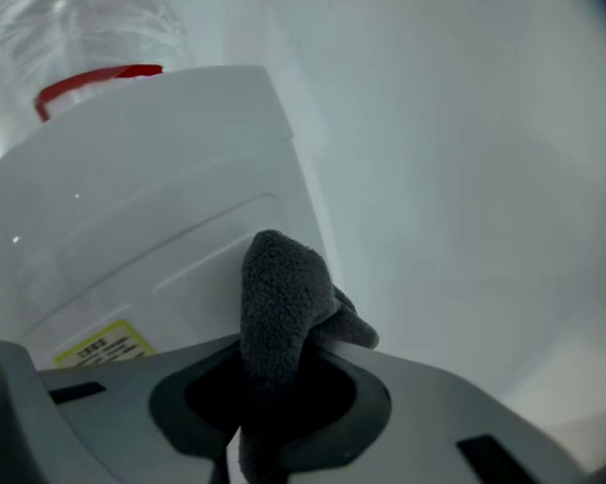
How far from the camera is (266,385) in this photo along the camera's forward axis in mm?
76

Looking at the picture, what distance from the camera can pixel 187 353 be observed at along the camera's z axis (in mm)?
72

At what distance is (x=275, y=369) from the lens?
0.076 metres

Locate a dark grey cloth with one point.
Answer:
(282, 319)

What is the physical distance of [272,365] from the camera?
0.250 feet

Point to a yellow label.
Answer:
[100, 347]
